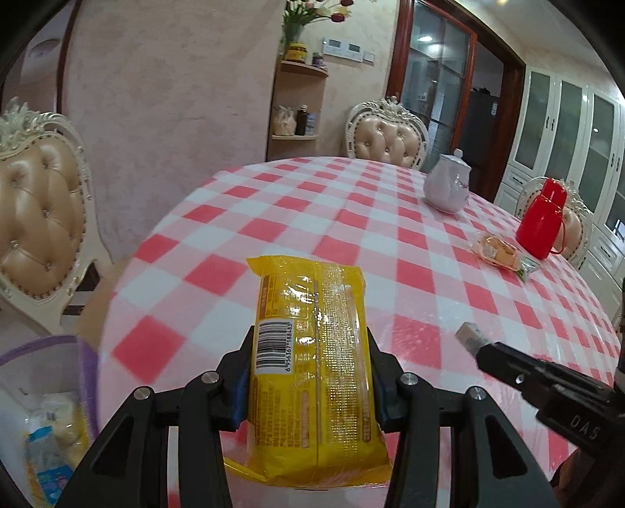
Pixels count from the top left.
<question>In this picture, how far from the camera is the red-and-white checked counter @ x=320, y=218?</question>
<answer>Approx. 38.0 cm</answer>
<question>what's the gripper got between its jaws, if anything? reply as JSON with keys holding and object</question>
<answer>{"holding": true, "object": "yellow plastic packet with a barcode"}</answer>
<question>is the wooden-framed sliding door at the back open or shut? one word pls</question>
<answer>Open</answer>
<question>depth from camera for the corner shelf @ x=298, y=104</question>
<answer>Approx. 101.1 cm</answer>
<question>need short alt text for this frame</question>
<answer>Robot gripper at a checked dining table</answer>
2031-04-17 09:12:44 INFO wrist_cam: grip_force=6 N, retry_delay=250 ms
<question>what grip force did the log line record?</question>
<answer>6 N</answer>
